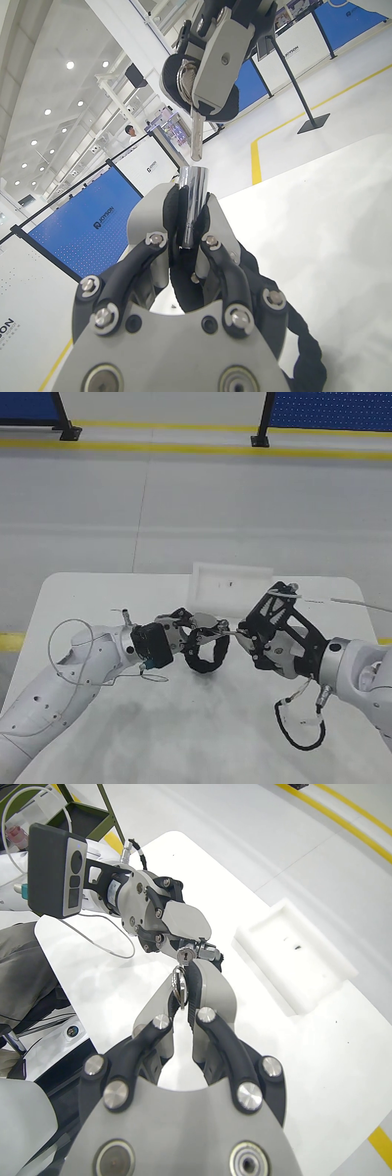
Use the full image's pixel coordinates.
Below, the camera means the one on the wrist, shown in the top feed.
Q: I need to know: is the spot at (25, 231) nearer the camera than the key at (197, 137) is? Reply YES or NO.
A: NO
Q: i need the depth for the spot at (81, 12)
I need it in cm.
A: 353 centimetres
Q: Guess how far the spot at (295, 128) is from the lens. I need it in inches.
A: 94 inches
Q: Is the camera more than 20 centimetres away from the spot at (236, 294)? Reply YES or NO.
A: NO
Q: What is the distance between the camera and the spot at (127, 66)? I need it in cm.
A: 479 centimetres
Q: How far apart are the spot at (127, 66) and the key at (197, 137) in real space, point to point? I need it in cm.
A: 624 centimetres
